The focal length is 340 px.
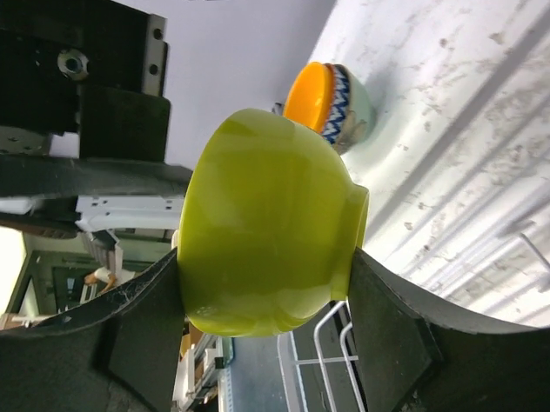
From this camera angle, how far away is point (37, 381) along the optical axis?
5.2cm

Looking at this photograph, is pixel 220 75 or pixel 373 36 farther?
pixel 220 75

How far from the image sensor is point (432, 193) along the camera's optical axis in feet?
1.088

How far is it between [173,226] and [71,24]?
0.373 m

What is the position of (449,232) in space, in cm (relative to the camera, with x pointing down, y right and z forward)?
(2.4, 15.9, 30.8)

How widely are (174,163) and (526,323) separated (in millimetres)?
788

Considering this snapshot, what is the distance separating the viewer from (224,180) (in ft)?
0.400

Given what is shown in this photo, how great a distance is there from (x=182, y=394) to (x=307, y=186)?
1119 mm

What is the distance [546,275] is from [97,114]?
301mm

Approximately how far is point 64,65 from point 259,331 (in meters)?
0.160

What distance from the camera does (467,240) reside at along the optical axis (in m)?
0.291

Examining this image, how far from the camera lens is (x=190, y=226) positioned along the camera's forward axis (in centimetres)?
12.0

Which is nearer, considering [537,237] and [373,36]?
[537,237]

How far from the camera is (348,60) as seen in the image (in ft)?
1.673

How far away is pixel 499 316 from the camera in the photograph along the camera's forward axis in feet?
0.842

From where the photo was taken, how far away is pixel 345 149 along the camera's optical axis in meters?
0.411

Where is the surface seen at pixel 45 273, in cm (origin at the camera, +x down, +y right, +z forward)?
(101.0, -343.3, 502.2)

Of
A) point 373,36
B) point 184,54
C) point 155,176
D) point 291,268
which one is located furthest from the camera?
point 184,54

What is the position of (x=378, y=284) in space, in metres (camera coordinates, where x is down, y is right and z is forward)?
(0.023, 0.030, 0.098)

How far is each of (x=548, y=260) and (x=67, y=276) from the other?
6068 millimetres

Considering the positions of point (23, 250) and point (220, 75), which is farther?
point (23, 250)

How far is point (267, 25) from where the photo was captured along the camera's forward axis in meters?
0.648

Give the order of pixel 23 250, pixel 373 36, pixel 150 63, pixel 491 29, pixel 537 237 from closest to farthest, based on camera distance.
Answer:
pixel 150 63 < pixel 537 237 < pixel 491 29 < pixel 373 36 < pixel 23 250
